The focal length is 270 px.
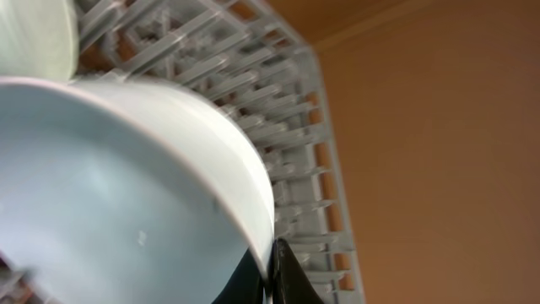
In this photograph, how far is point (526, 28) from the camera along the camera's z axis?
477 mm

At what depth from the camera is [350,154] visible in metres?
0.645

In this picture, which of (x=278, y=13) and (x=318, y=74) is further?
(x=278, y=13)

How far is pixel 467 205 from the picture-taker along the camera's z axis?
515mm

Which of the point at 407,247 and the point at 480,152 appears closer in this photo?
the point at 480,152

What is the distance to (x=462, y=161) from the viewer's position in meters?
0.522

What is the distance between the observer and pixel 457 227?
1.711 ft

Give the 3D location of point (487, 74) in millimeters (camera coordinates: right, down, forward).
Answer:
(410, -143, 504)

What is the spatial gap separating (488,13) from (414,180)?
0.341 m

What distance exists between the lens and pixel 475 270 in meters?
0.503

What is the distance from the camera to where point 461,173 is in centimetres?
52.3

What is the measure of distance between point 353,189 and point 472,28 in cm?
39.6

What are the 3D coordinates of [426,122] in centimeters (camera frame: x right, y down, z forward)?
(32.7, -6.0, 55.9)

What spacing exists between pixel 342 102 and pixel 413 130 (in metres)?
0.170

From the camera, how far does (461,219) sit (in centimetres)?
51.9

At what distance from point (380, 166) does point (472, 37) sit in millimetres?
302

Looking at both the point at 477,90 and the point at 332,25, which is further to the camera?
the point at 332,25
